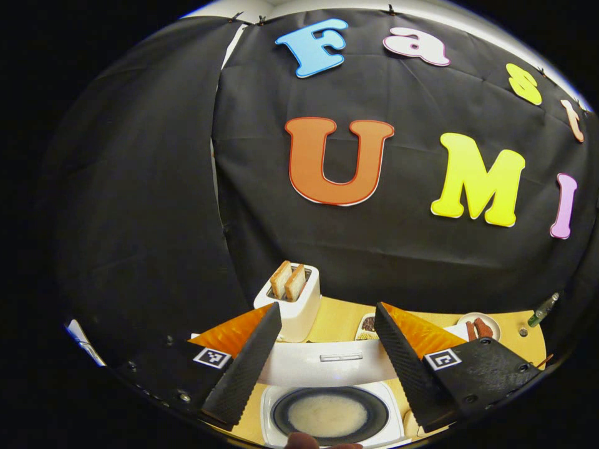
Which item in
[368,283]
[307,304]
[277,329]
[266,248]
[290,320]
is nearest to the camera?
[277,329]

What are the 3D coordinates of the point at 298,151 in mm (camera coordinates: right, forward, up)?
(-10, 580, 256)

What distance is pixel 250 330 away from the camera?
109 millimetres

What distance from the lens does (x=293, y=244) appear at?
0.678 m

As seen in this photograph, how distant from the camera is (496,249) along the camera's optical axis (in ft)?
1.309

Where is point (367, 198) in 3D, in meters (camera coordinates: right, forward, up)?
(0.195, 0.550, 0.087)

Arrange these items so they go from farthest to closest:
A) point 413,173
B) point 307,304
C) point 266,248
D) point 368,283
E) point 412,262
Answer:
point 266,248 → point 368,283 → point 412,262 → point 413,173 → point 307,304

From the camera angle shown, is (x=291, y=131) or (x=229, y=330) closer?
(x=229, y=330)

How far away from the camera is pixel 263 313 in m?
0.135

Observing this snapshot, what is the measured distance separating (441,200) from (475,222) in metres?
0.145

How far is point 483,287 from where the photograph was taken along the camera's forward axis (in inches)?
17.43

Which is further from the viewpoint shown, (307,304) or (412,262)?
(412,262)

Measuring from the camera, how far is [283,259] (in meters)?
0.713

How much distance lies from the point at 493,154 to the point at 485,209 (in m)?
0.201

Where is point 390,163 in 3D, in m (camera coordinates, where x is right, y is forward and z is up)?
(0.248, 0.493, 0.200)

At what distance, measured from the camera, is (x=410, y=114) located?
41.7cm

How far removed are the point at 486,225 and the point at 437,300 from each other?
1.163 feet

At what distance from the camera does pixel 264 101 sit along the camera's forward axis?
21.46 inches

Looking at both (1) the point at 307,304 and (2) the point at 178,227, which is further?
(2) the point at 178,227

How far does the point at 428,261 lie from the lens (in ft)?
1.703

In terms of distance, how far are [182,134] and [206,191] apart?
0.245 m

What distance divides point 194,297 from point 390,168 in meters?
0.856

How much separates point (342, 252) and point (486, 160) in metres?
0.576
